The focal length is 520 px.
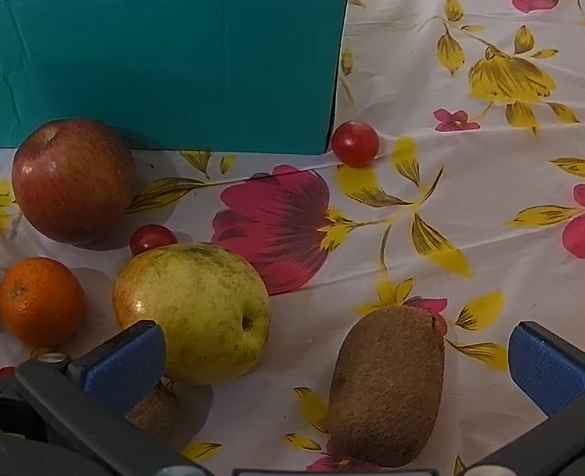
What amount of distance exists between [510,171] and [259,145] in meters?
0.15

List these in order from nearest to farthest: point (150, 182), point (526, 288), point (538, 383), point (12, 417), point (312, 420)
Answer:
point (12, 417) < point (538, 383) < point (312, 420) < point (526, 288) < point (150, 182)

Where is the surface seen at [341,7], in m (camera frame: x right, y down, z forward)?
(0.020, -0.099, 0.210)

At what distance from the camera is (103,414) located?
0.244 ft

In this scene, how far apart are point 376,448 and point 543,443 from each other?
0.14 m

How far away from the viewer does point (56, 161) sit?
0.721 feet

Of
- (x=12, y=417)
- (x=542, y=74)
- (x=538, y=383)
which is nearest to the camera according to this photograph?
(x=12, y=417)

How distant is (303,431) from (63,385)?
15.2cm

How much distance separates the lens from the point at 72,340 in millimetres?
229

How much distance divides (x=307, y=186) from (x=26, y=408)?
8.58 inches

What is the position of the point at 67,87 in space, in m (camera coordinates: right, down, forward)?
(-0.117, -0.075, 0.246)

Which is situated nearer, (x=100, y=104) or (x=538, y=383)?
(x=538, y=383)

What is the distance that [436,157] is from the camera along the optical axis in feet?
0.97

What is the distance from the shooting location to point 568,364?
0.10m

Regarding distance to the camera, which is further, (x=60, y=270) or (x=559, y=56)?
(x=559, y=56)

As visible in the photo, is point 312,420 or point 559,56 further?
point 559,56

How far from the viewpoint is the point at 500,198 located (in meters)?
0.28

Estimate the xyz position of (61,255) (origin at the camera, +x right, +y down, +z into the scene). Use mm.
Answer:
(-119, 10, 254)

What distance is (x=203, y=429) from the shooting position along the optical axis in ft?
0.70

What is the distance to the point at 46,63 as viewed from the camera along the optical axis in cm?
23.1

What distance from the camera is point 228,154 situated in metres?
0.29

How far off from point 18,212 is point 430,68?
0.28 m
